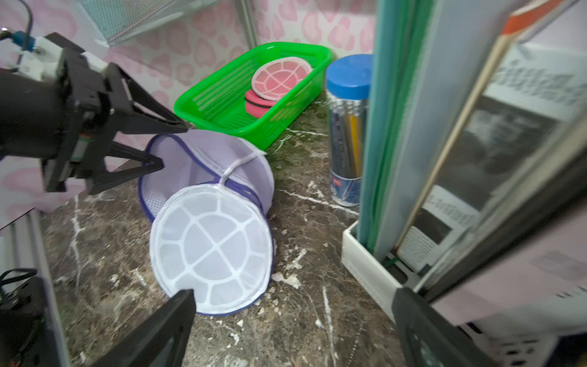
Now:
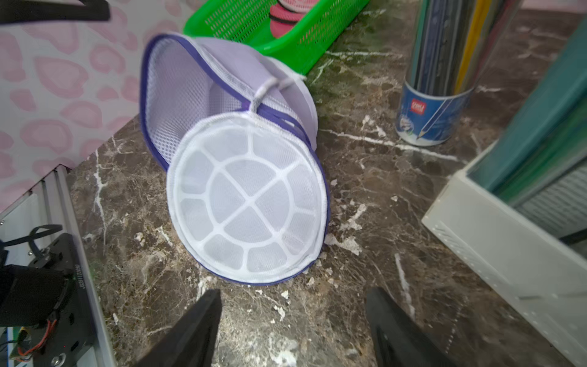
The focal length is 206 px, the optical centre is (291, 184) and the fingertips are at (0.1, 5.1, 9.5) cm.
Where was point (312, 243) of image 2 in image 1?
[262, 279]
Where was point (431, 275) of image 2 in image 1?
[345, 301]
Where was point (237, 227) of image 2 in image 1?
[204, 267]
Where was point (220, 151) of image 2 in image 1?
[196, 208]
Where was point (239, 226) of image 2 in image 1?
[206, 266]
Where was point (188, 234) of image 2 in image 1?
[163, 273]
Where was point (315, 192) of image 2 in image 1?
[264, 240]
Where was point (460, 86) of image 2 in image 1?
[356, 173]
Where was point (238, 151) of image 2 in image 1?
[209, 209]
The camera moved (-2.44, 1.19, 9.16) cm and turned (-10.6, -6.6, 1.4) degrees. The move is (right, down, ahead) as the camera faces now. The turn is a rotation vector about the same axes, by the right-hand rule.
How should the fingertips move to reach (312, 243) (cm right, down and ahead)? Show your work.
Match in image 1: (262, 279)
Lens distortion: small
With the camera's turn undone = (262, 279) rotated by (10.6, 6.6, -1.4) degrees = (289, 236)
Parallax in x = 289 - 312 = -23 px
Pixels from centre = 289 - 291 = -2 px
Depth = (focal length * move right - pixels from centre * move ahead) / parallax = (206 * (-2.44) - (-2) * 9.16) / (-23) = (-502.64 - (-18.32)) / (-23) = -484.32 / (-23) = 21.1 cm
Right of the camera ~ 2.2 cm
Down from the camera ~ 5.6 cm
From the fingertips = (right, down, depth) - fingertips = (2.2, 5.6, 21.1) - (0.1, 5.1, 9.5) = (2.1, 0.5, 11.6) cm
Between the fingers? no
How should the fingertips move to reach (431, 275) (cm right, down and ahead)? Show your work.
Match in image 1: (345, 301)
Lens distortion: small
With the camera's turn undone = (345, 301) rotated by (10.6, 6.6, -1.4) degrees = (368, 257)
Parallax in x = 368 - 431 = -63 px
Pixels from centre = 368 - 291 = 77 px
Depth = (focal length * move right - pixels from centre * move ahead) / parallax = (206 * (-2.44) - 77 * 9.16) / (-63) = (-502.64 - 705.32) / (-63) = -1207.96 / (-63) = 19.2 cm
Right of the camera ~ 13.2 cm
Down from the camera ~ 8.0 cm
From the fingertips = (right, down, depth) - fingertips = (13.2, 8.0, 19.2) - (0.1, 5.1, 9.5) = (13.1, 2.9, 9.7) cm
Between the fingers? no
